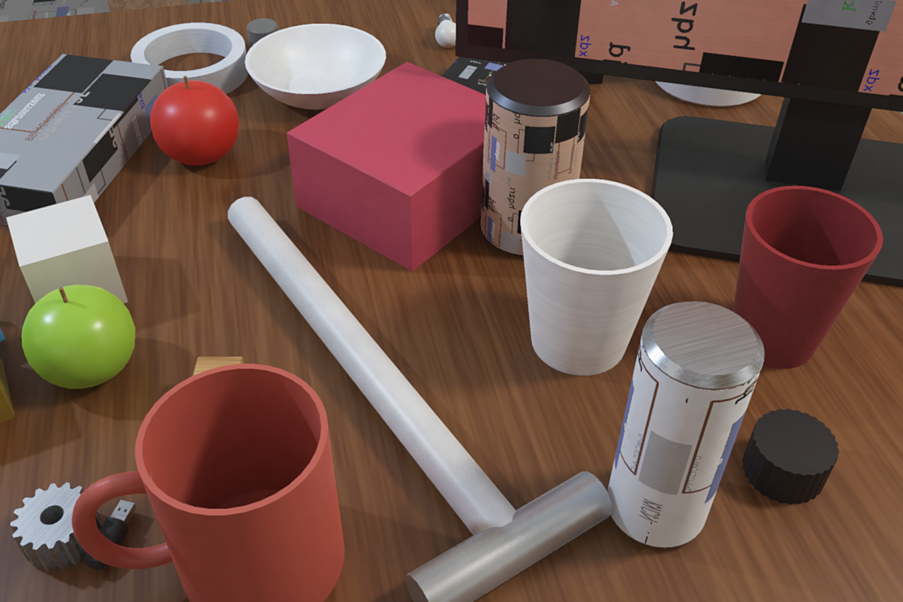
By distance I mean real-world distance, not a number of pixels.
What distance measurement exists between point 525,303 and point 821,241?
188 millimetres

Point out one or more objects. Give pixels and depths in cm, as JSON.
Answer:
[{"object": "cup", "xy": [795, 287], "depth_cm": 51.3}]

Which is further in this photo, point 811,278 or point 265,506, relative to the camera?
point 811,278

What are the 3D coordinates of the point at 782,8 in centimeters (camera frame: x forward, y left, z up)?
(59.3, -21.4, 19.0)

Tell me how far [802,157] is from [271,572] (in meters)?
0.486

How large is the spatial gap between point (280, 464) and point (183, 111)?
1.040 ft

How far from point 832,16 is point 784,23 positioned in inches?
1.14

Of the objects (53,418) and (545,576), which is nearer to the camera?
(545,576)

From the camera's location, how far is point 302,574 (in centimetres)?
42.4

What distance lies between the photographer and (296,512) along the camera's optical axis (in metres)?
0.392

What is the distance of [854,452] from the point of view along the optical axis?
524 mm

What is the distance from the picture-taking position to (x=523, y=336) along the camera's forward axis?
587mm

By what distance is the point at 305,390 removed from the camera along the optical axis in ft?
1.377

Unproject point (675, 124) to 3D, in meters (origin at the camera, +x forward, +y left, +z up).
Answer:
(0.749, -0.183, 0.145)

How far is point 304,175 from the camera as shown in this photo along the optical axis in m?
0.651

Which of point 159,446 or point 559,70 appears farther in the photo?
point 559,70

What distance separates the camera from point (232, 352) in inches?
22.65

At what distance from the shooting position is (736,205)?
2.204 ft
